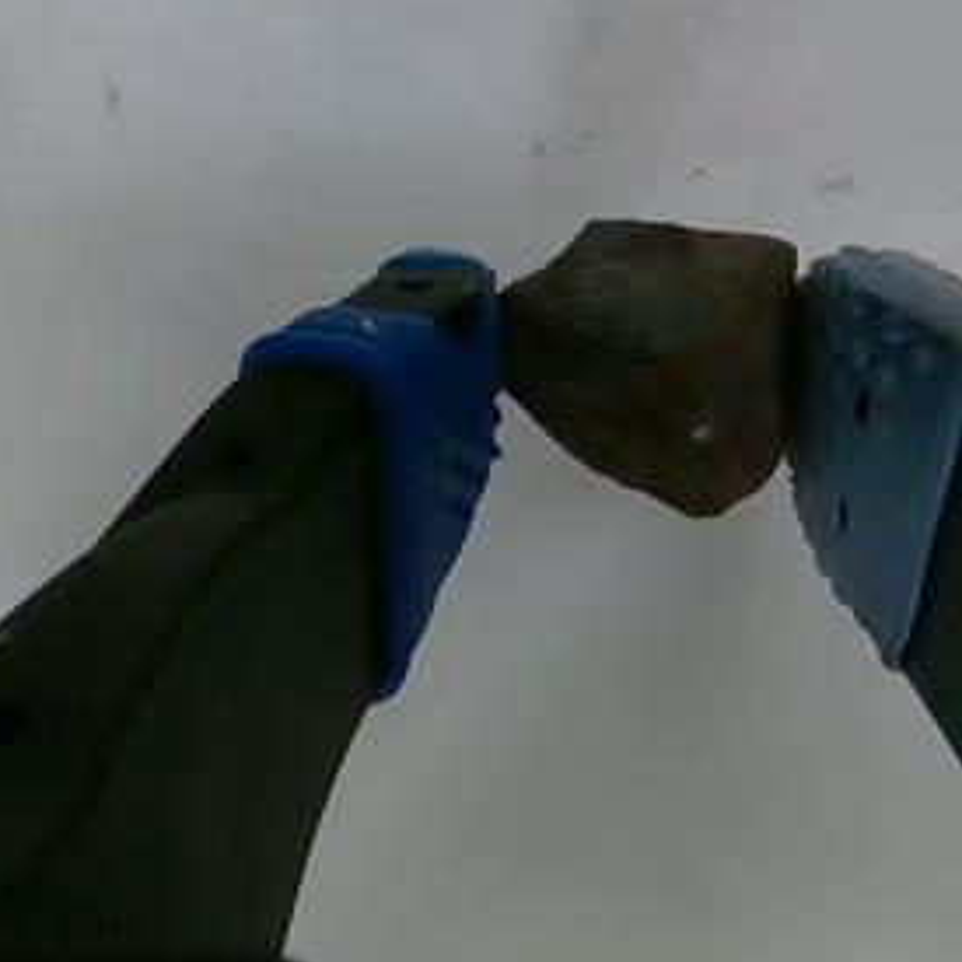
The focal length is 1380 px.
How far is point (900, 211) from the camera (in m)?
0.134
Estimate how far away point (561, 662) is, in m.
0.154
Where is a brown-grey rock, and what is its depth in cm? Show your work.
Pixel: (645, 348)
Edge pixels: (505, 358), (784, 376)
Apparent span = √((784 - 505)² + (376 - 358)²) = 280 px
True span ≈ 2.6 cm
Distance = focal length × true span / apparent span = 1380 × 2.6 / 280 = 12.8 cm
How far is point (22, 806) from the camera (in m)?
0.070
